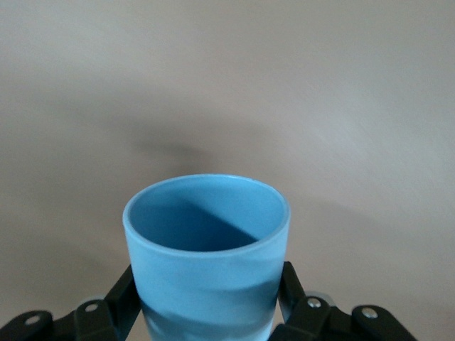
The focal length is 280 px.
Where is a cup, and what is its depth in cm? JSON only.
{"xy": [206, 234], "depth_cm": 17.3}
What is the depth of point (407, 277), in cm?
26.8
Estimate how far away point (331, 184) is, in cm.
26.1
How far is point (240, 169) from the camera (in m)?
0.270
